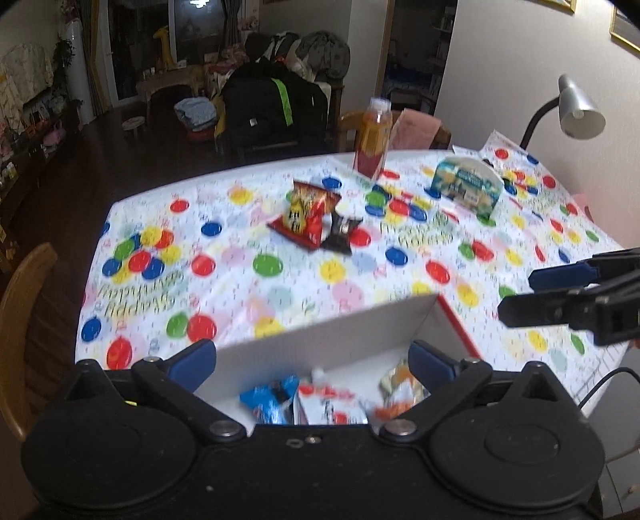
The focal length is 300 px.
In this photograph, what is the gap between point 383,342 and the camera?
0.342 meters

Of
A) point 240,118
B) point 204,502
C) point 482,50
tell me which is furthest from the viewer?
point 240,118

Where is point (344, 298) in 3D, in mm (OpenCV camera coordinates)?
(42, 37, 419)

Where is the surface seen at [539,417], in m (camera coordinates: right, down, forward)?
(0.054, 0.035, 0.050)

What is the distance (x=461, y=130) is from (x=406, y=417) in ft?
4.573

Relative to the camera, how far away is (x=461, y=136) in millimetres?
1118

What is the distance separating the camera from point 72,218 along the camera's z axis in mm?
1577

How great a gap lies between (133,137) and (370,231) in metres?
3.057

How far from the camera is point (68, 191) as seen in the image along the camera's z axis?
1.811 meters

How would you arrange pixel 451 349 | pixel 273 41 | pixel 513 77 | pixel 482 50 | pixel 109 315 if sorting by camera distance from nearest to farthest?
1. pixel 451 349
2. pixel 109 315
3. pixel 513 77
4. pixel 482 50
5. pixel 273 41

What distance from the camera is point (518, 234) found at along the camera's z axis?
1.816 feet

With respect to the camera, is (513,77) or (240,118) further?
(240,118)

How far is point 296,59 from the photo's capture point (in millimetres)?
1853

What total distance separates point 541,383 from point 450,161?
63.6 centimetres

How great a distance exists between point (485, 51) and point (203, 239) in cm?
125.9

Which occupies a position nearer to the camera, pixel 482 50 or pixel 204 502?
pixel 204 502

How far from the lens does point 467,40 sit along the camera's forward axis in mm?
854

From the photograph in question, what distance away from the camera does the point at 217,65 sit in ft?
9.193

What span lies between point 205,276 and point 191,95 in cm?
322.7

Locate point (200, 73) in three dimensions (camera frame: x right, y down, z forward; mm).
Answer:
(-1387, -2420, 2834)

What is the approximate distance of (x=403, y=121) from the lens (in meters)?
0.952

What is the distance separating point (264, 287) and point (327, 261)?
10.8 cm
